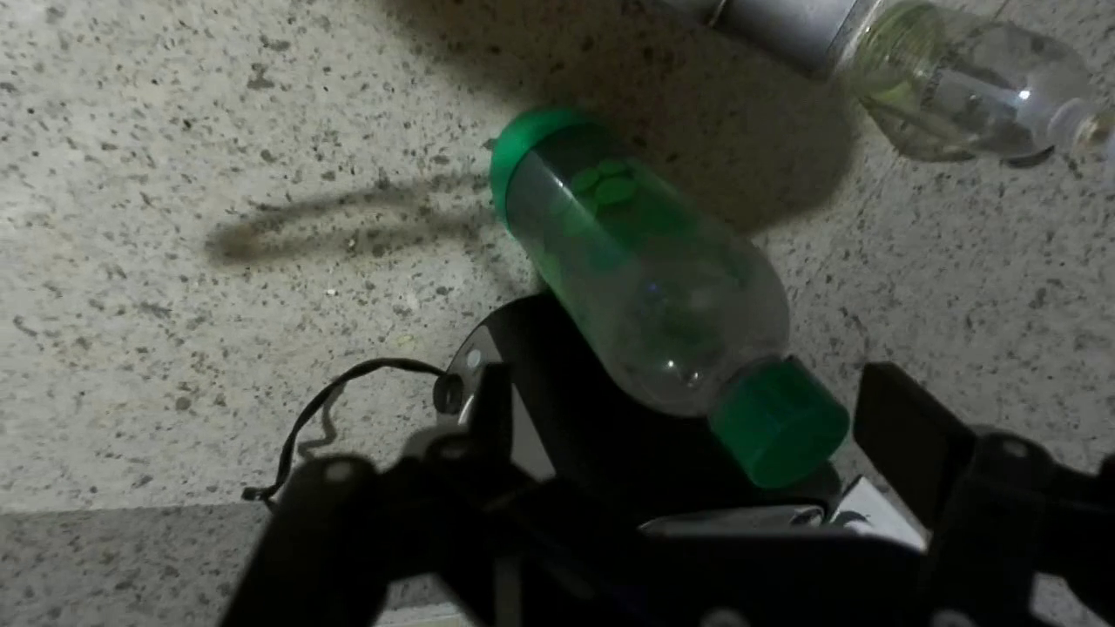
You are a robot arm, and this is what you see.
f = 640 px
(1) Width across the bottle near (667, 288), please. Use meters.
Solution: 0.076 meters
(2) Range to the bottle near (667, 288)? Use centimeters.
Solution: 24.7 centimeters
